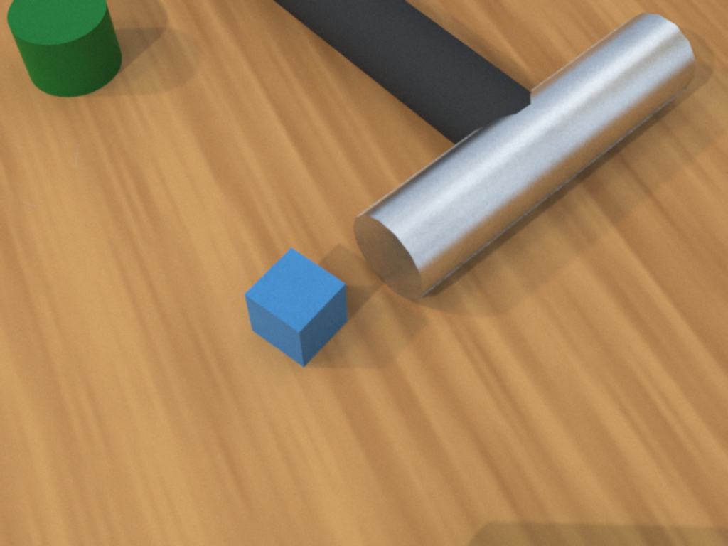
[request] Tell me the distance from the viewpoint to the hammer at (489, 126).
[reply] approx. 11 inches
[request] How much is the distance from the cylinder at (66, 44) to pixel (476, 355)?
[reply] approx. 6 inches
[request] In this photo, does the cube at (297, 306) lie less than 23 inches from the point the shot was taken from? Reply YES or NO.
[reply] YES
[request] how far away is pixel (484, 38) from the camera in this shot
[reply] approx. 13 inches
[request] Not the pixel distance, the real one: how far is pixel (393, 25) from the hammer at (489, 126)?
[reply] approx. 2 inches
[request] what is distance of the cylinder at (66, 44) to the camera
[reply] approx. 11 inches
